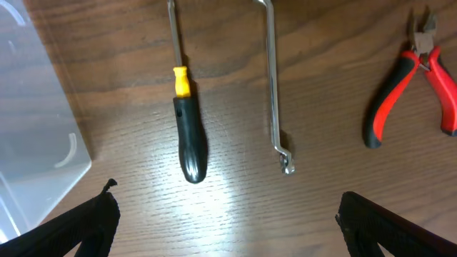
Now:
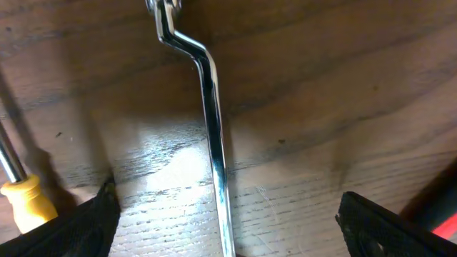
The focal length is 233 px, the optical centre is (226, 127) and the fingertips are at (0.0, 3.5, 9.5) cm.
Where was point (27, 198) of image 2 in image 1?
[183, 74]
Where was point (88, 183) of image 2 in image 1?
[204, 76]
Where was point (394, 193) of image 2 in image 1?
[363, 87]
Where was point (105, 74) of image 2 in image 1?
[221, 18]
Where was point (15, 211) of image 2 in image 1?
[176, 80]
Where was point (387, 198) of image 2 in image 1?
[359, 90]
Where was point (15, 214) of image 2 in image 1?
[176, 82]
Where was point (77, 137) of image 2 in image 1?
[203, 49]
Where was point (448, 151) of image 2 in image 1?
[387, 59]
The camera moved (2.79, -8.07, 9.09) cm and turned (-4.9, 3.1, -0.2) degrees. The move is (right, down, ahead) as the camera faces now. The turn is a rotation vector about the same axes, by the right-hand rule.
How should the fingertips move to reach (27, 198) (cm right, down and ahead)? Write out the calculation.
In image 1: (183, 74)
Lens distortion: small
Corrected for the turn = (183, 74) rotated by (4.9, -3.1, 0.2) degrees = (169, 52)
Disparity in y = 52 - 198 = -146 px
Pixels from centre = 52 - 127 = -75 px
Depth = (focal length × move down - pixels from centre × move ahead) / disparity = (233 × (-8.07) - (-75) × 9.09) / (-146) = (-1880.31 - (-681.75)) / (-146) = -1198.56 / (-146) = 8.2 cm
Right of the camera = (x - centre x) × depth / focal length = (27 - 226) × 8.2 / 233 = -7.0 cm
Down from the camera = (y - centre y) × depth / focal length = (198 - 127) × 8.2 / 233 = 2.5 cm
From the fingertips = (right, down, depth) - fingertips = (-7.0, 2.5, 8.2) - (0.0, 3.5, 9.5) = (-7.0, -1.0, -1.3) cm
If I closed now, would that point be between the fingertips? no
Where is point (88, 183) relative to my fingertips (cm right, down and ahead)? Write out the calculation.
In image 1: (204, 76)
Lens distortion: small
Corrected for the turn = (204, 76) rotated by (4.9, -3.1, 0.2) degrees = (191, 54)
Disparity in y = 54 - 183 = -129 px
Pixels from centre = 54 - 127 = -73 px
Depth = (focal length × move down - pixels from centre × move ahead) / disparity = (233 × (-8.07) - (-73) × 9.09) / (-129) = (-1880.31 - (-663.57)) / (-129) = -1216.74 / (-129) = 9.4 cm
Right of the camera = (x - centre x) × depth / focal length = (88 - 226) × 9.4 / 233 = -5.6 cm
Down from the camera = (y - centre y) × depth / focal length = (183 - 127) × 9.4 / 233 = 2.3 cm
From the fingertips = (right, down, depth) - fingertips = (-5.6, 2.3, 9.4) - (0.0, 3.5, 9.5) = (-5.6, -1.2, -0.1) cm
If I closed now, would that point be between the fingertips? no
